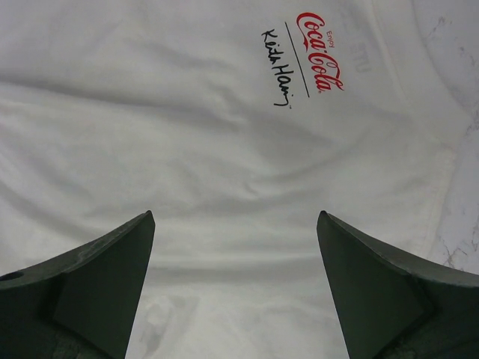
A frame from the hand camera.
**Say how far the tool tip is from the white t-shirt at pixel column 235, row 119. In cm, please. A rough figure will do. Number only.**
12

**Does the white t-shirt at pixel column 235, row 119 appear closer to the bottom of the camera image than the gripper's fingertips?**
no

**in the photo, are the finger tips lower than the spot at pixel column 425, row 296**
no

